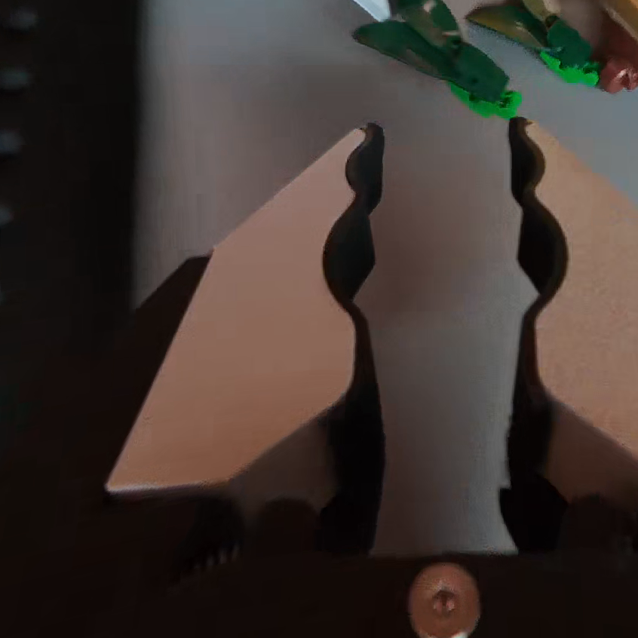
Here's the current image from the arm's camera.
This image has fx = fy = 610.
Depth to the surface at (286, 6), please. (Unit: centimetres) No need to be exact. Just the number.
21

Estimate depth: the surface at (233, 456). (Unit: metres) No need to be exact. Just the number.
0.07

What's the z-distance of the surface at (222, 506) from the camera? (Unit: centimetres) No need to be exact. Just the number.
7

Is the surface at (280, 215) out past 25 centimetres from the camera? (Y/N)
N

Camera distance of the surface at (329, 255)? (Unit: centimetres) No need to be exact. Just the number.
10

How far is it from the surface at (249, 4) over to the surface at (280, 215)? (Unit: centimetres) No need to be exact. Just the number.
14

